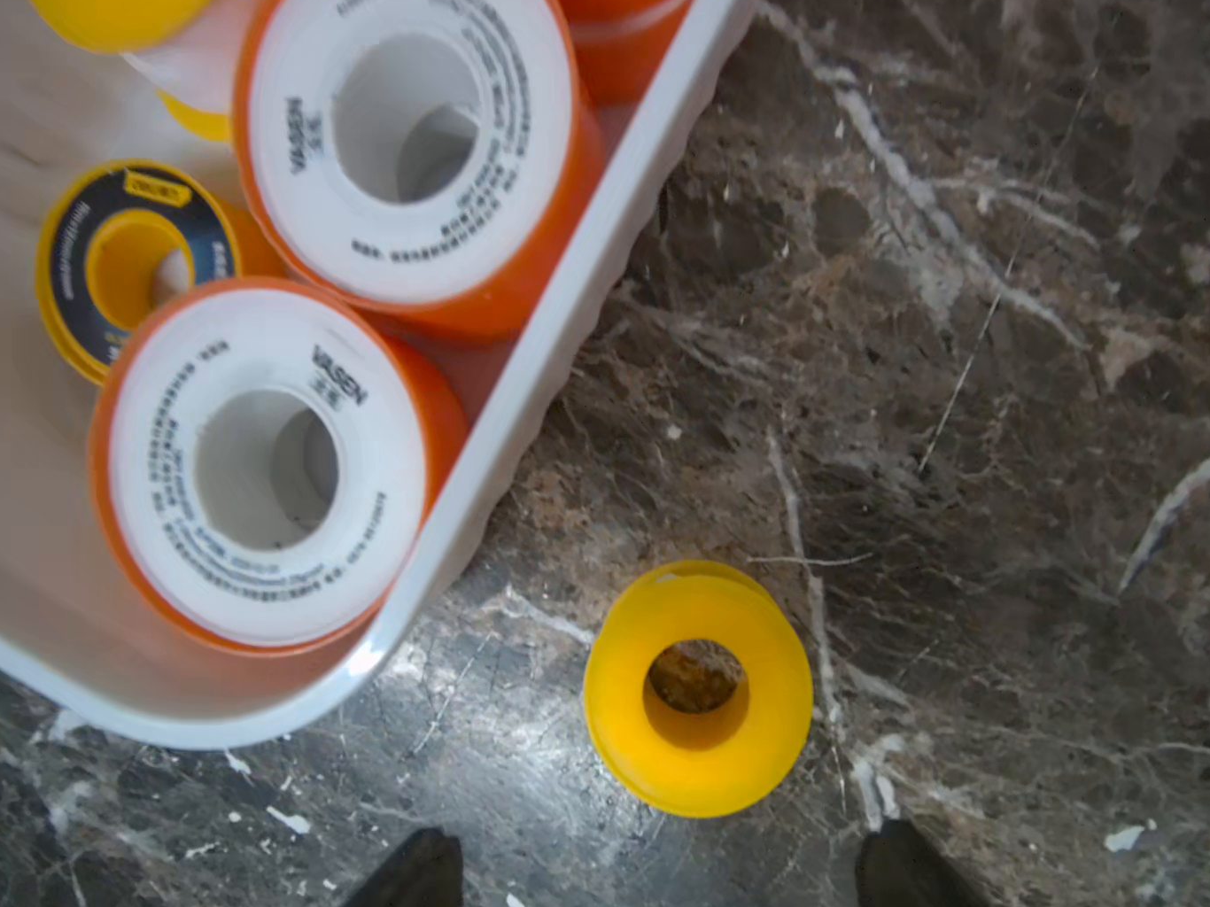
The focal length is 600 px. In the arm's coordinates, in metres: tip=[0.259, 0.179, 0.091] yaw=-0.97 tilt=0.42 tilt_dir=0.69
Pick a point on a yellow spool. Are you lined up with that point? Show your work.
Yellow spool: at (701, 764)
Spot straight below the gripper: (673, 697)
Error right in the image: about 0.007 m
Error up in the image: about -0.011 m
Image right, in the arm's axes = (cos(yaw), sin(yaw)) = (cos(-0.97), sin(-0.97)) = (0.565, -0.825)
Image up, in the arm's axes = (-sin(yaw), cos(yaw)) = (0.825, 0.565)
Move = error right * image right + error up * image up = 0.007 * (0.565, -0.825) + (-0.011) * (0.825, 0.565) = (-0.005, -0.012) m
Target = tip + move = (0.259, 0.179) + (-0.005, -0.012) = (0.254, 0.167) m
Distance to move = sqrt((-0.005)^2 + (-0.012)^2) = 0.013 m
Lined up (within 0.02 m)? 0.013 < 0.02, so yes
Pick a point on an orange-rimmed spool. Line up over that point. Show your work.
Orange-rimmed spool: at (275, 432)
Spot straight below the gripper: (673, 697)
Error right in the image: about -0.086 m
Error up in the image: about 0.065 m
Image right, in the arm's axes = (cos(yaw), sin(yaw)) = (cos(-0.97), sin(-0.97)) = (0.565, -0.825)
Image up, in the arm's axes = (-sin(yaw), cos(yaw)) = (0.825, 0.565)
Move = error right * image right + error up * image up = -0.086 * (0.565, -0.825) + 0.065 * (0.825, 0.565) = (0.005, 0.108) m
Target = tip + move = (0.259, 0.179) + (0.005, 0.108) = (0.264, 0.287) m
Distance to move = sqrt(0.005^2 + 0.108^2) = 0.108 m
Lined up before the move (within 0.02 m)? 0.108 >= 0.02, so no
